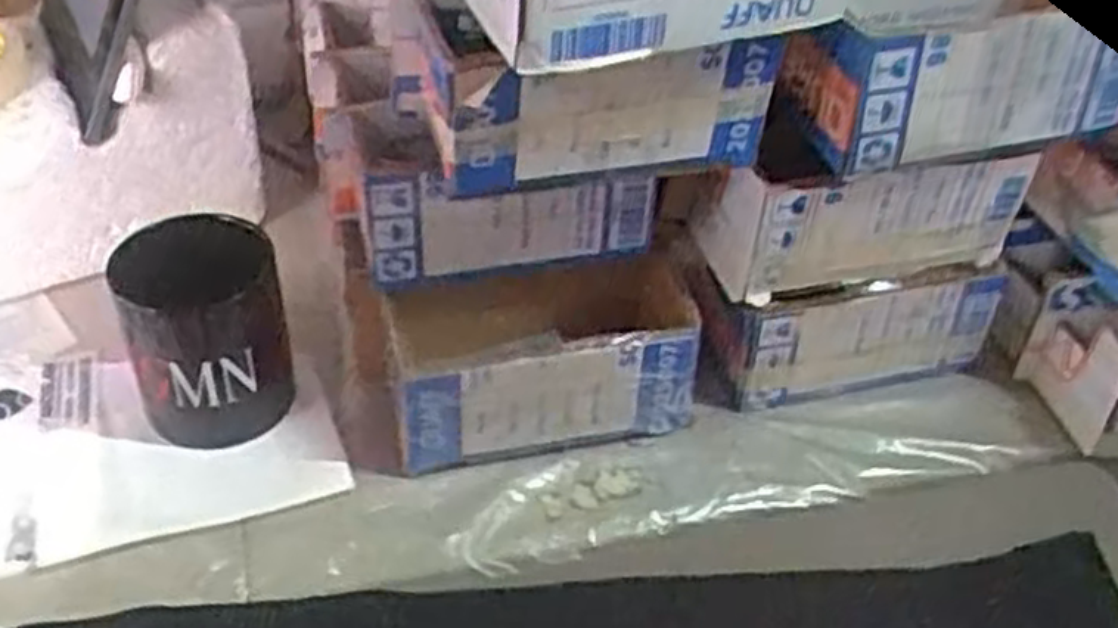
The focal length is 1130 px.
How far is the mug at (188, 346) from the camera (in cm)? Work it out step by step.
Endpoints: (176, 217), (242, 444)
True span ≈ 12.6 cm
Span in pixels = sqrt((242 - 176)^2 + (444 - 217)^2) = 236 px
Depth = focal length * true span / span in pixels = 1130 * 12.6 / 236 = 60.3 cm
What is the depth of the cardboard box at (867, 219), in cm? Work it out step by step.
Endpoints: (689, 230), (1017, 212)
True span ≈ 17.4 cm
Span in pixels = sqrt((1017 - 689)^2 + (230 - 212)^2) = 328 px
Depth = focal length * true span / span in pixels = 1130 * 17.4 / 328 = 59.9 cm
